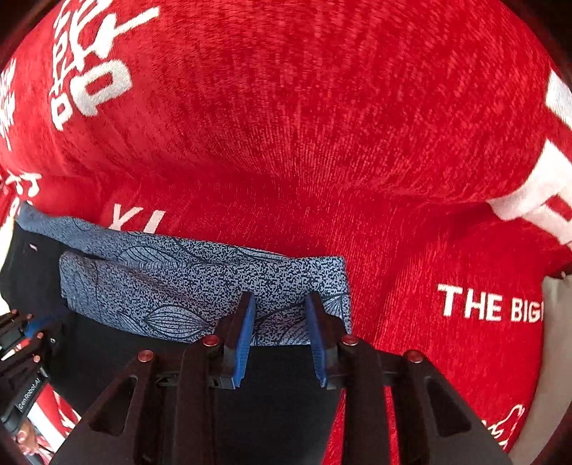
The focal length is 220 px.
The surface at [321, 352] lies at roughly 8.7 centimetres from the camera.
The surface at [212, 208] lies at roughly 19.4 centimetres from the camera.
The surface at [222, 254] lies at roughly 18.3 centimetres from the camera.
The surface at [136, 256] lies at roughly 18.2 centimetres from the camera.
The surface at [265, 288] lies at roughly 15.6 centimetres from the camera.
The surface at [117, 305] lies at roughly 13.9 centimetres from the camera.
